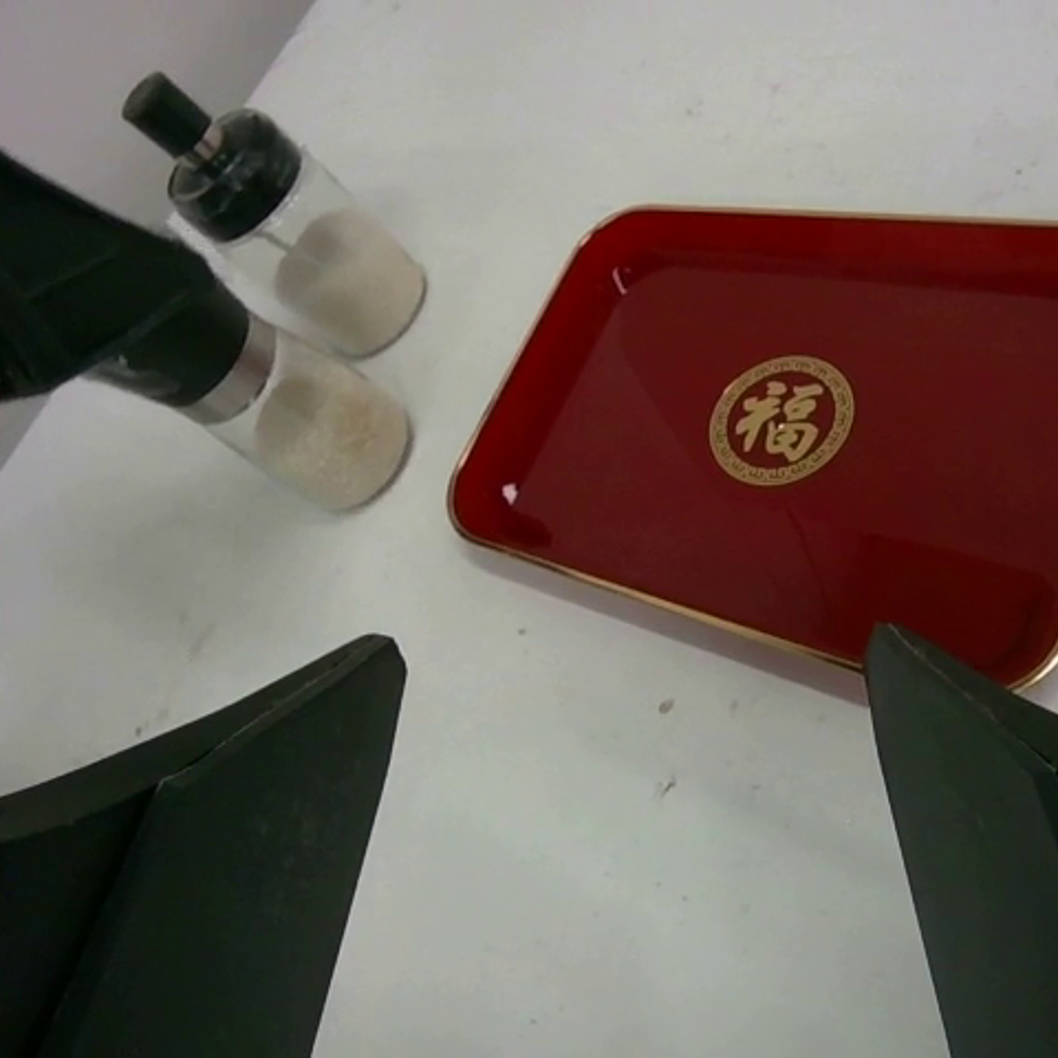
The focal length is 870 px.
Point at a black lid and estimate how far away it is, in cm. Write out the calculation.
Pixel: (239, 164)
Endpoints: (168, 188), (240, 110)
Size in pixels = sqrt((240 - 168)^2 + (188 - 110)^2) = 106 px
Physical size ≈ 4.6 cm
Depth = focal length * physical size / size in pixels = 870 * 4.6 / 106 = 37.8 cm
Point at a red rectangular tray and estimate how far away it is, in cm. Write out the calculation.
Pixel: (792, 428)
Endpoints: (740, 629), (870, 217)
Size in pixels = sqrt((870 - 740)^2 + (629 - 217)^2) = 432 px
Physical size ≈ 16.2 cm
Depth = focal length * physical size / size in pixels = 870 * 16.2 / 432 = 32.6 cm
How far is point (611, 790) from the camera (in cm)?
29.0
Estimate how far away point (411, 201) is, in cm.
49.7
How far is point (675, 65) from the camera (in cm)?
44.7
